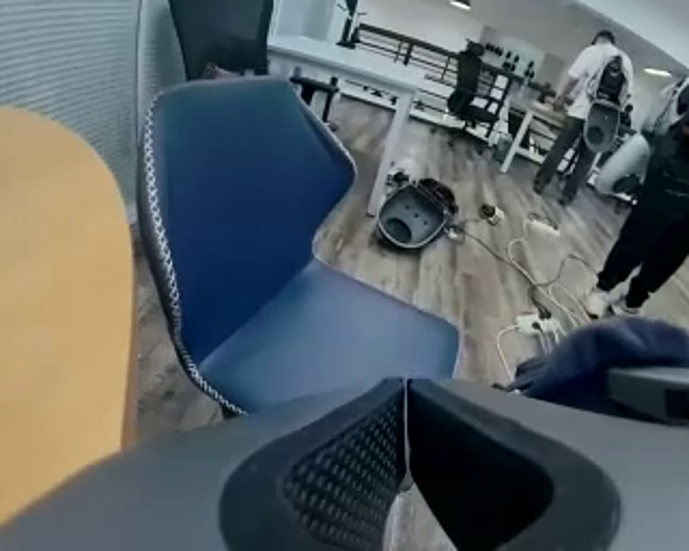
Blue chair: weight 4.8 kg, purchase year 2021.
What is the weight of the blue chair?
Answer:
The blue chair weighs 4.8 kg.
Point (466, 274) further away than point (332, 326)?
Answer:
Yes
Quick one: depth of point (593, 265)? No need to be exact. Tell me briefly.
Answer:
189 centimetres.
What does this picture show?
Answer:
It shows an office-like room with a blue chair up close, and desks, cables on the floor and people standing farther back.
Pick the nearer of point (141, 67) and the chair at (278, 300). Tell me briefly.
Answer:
The chair at (278, 300), I think.
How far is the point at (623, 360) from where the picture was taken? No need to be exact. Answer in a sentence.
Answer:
It's about 17 centimetres away.
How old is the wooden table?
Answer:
Can't tell from the photo.
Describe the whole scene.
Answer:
A blue chair with light stitching along its edge stands beside a rounded wooden tabletop in a room with a wood-look floor. Behind it are white desks, a dark office chair, and a grey device lying on the floor near some cables and power strips. Toward the right, people are standing, one of them in a white top with a grey device on their back.
